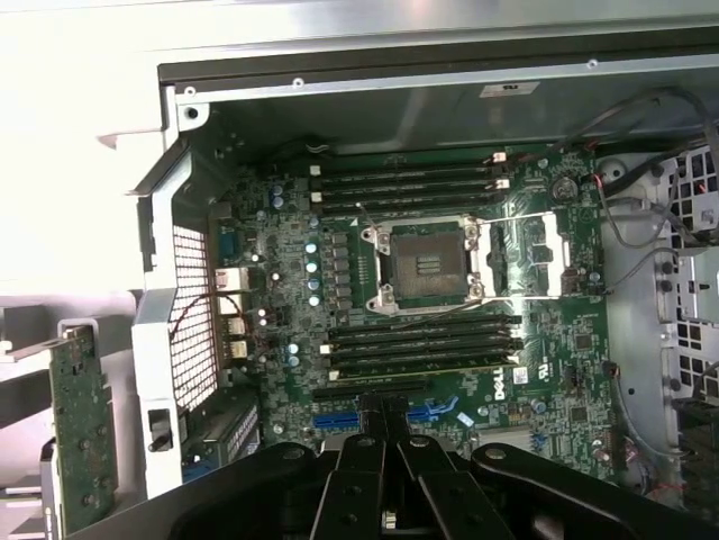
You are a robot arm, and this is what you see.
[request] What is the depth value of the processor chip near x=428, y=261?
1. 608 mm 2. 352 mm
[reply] 2
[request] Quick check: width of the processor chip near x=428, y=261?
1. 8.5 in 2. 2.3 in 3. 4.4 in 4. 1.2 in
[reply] 2
